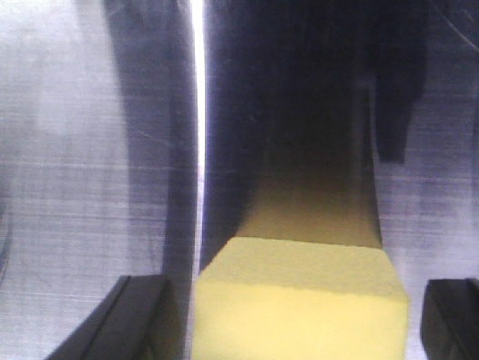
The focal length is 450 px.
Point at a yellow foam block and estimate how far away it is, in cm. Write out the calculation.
Pixel: (300, 322)
Edge pixels: (195, 329), (404, 337)
Size in the image = sqrt((404 - 195)^2 + (337 - 329)^2) = 209 px
Real size: about 5.6 cm
Distance = focal length * real size / size in the image = 450 * 5.6 / 209 = 12.1 cm
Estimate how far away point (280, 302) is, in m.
0.121
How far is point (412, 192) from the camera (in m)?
0.176
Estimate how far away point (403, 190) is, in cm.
17.6
